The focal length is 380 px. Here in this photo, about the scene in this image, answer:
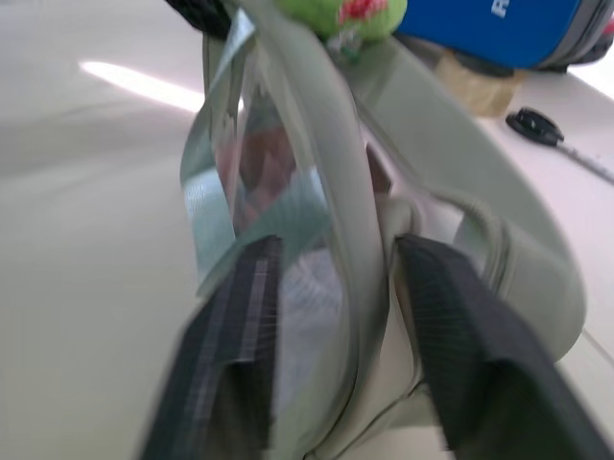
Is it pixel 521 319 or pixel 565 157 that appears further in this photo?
pixel 565 157

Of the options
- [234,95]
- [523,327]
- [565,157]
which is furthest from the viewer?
[565,157]

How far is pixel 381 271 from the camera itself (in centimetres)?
9.3

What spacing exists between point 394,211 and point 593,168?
1.615 feet

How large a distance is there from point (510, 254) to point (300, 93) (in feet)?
0.25

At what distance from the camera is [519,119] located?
532 millimetres

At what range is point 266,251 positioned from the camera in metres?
0.08

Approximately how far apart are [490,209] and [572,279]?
0.097ft

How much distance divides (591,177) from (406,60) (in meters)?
0.42

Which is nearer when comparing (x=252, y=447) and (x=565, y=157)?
(x=252, y=447)

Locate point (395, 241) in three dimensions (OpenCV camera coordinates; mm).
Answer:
(24, 3, 97)

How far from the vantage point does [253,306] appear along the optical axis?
0.218 feet

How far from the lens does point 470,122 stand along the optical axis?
140 mm

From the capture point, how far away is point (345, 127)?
110mm

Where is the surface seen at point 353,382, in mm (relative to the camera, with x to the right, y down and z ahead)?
(12, 36, 89)

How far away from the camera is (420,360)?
0.08 metres

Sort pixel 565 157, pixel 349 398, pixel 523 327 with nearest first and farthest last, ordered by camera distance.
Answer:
pixel 523 327 → pixel 349 398 → pixel 565 157

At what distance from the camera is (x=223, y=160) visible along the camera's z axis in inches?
7.21

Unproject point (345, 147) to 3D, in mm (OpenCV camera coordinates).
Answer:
(12, -23, 105)

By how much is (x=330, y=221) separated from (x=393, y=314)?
0.090 ft

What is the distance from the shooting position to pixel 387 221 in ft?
0.34

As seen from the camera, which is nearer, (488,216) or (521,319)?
(521,319)

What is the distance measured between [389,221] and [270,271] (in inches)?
1.66
